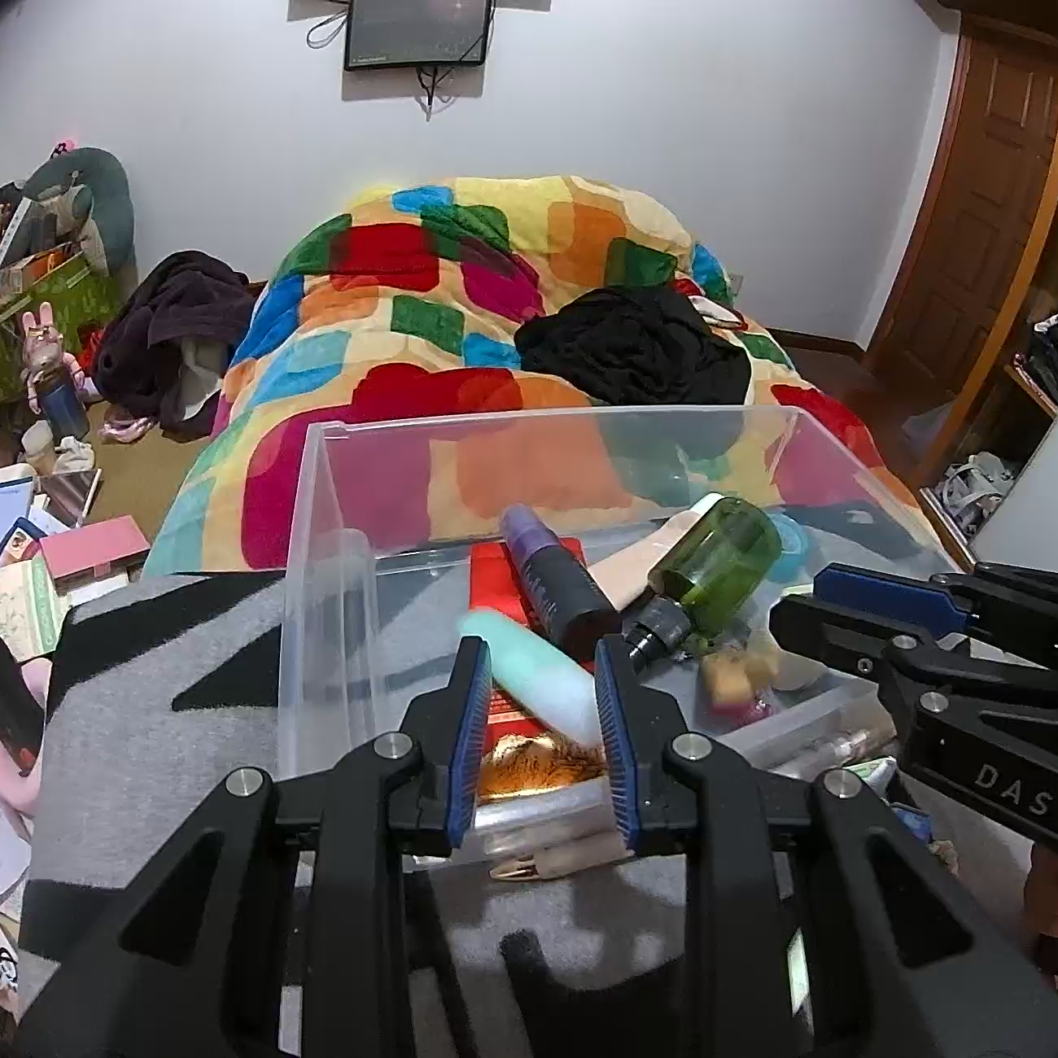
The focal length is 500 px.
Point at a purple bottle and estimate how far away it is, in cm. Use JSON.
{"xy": [555, 586], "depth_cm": 18.2}
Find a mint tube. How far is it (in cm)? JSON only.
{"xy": [539, 667], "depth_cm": 15.2}
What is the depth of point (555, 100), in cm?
111.7
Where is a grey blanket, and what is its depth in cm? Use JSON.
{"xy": [164, 732], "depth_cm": 14.0}
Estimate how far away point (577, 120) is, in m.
1.183
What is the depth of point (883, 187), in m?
1.413
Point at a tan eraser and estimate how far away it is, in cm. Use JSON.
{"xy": [734, 671], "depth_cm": 18.9}
